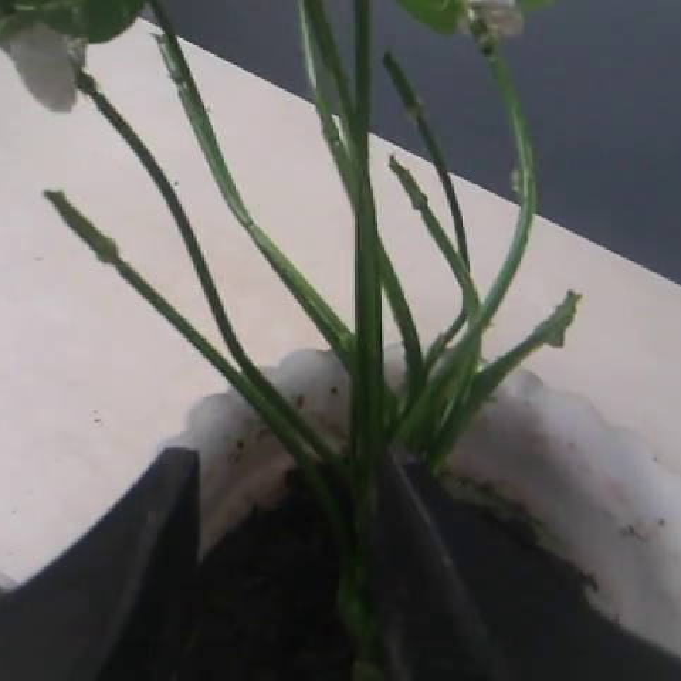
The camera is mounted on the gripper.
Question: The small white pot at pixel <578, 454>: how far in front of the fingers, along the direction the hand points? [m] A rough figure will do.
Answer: 0.04 m

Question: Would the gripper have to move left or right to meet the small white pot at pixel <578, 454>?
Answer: right

